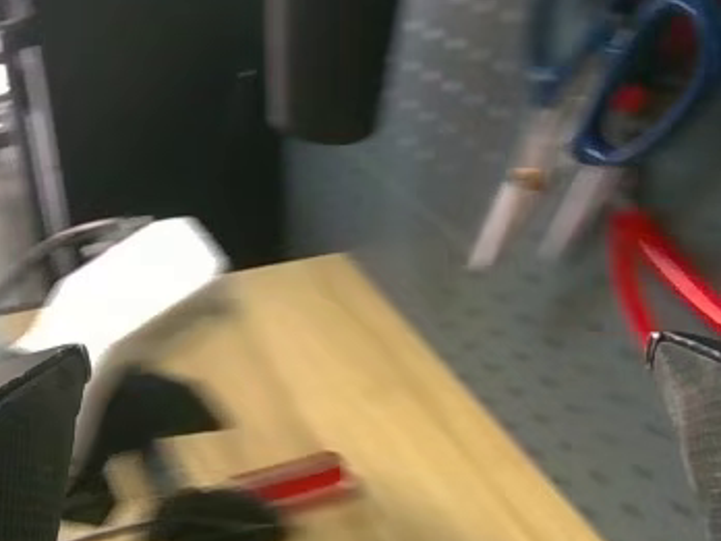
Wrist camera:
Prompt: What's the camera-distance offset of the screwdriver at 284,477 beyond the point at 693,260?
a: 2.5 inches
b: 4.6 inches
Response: b

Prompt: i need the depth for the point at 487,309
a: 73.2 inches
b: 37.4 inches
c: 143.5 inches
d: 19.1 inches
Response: d

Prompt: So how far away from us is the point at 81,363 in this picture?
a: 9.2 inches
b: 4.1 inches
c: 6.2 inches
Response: b

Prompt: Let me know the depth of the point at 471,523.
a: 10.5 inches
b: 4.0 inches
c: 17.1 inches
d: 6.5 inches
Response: c

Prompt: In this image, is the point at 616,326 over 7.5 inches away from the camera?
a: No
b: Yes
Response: b

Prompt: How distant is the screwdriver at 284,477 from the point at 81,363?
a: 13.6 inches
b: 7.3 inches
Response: a

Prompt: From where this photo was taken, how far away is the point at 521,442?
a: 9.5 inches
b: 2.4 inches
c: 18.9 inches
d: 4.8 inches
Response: c

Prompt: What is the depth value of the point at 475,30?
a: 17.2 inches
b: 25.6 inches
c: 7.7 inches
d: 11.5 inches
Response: a

